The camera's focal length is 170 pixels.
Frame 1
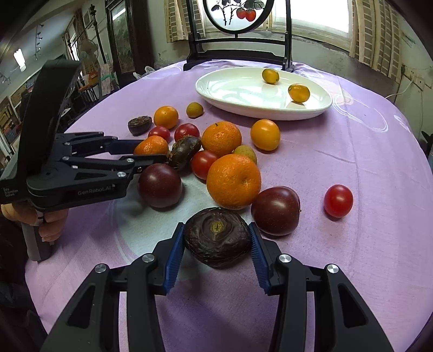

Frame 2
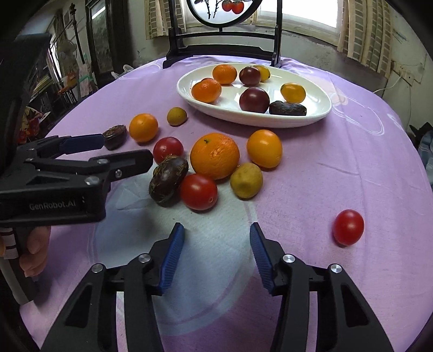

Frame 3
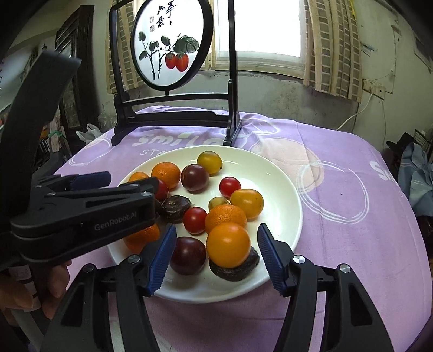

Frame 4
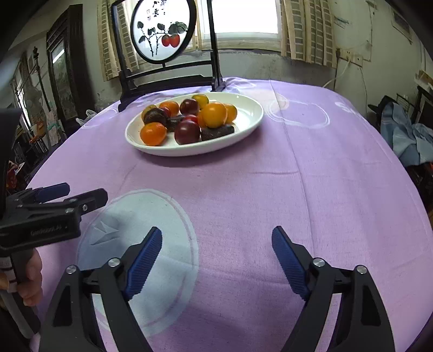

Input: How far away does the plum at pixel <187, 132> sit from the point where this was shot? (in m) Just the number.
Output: 0.218
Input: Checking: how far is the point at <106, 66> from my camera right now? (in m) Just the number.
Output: 0.756
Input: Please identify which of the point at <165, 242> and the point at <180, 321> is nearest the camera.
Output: point at <180, 321>
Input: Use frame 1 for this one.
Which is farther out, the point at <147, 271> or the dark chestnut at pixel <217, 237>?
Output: dark chestnut at pixel <217, 237>
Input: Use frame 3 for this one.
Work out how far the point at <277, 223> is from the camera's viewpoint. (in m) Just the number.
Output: 0.193
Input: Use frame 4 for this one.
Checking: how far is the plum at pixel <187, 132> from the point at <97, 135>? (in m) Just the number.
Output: 0.308
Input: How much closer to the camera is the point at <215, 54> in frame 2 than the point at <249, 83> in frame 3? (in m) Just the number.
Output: 0.418
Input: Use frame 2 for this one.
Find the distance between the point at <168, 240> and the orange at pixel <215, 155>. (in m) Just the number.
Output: 0.075
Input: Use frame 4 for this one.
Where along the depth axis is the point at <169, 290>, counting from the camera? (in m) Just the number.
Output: 0.116
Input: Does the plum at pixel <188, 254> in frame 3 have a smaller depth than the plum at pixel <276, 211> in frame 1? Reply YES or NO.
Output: NO
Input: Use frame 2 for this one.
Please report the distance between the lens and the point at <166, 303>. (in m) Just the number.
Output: 0.094
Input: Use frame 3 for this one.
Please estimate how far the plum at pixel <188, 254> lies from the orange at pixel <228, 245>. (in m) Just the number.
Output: 0.041
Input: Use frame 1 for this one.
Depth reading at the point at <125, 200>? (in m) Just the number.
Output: 0.160
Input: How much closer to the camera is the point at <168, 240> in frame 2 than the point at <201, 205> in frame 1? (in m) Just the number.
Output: 0.059
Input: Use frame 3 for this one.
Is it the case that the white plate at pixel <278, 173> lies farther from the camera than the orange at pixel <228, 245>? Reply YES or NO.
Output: YES
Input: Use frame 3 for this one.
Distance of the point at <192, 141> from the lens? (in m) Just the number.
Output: 0.369
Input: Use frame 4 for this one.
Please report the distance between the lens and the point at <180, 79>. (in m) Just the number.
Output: 0.448
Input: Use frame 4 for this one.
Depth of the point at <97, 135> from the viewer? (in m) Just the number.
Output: 0.343
